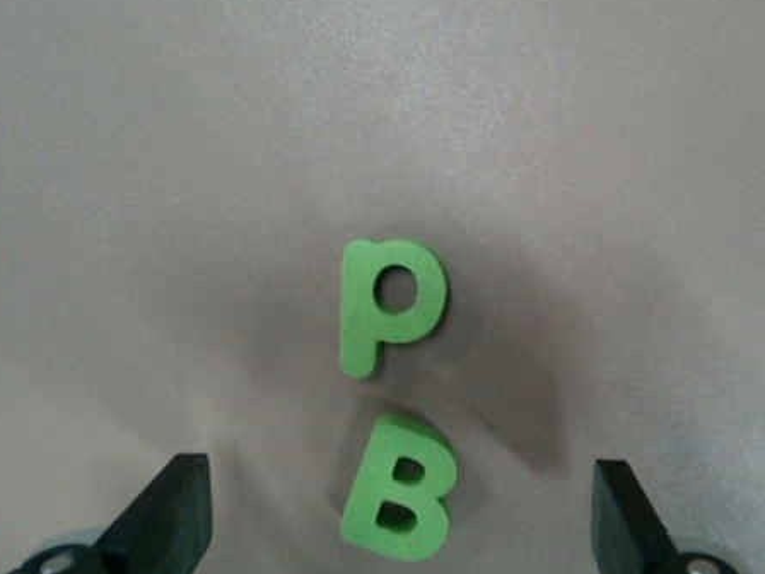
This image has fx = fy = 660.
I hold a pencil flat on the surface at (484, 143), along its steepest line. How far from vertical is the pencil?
90 degrees.
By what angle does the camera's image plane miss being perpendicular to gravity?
10 degrees.
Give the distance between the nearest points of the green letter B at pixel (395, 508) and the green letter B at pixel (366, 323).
1.1 cm.
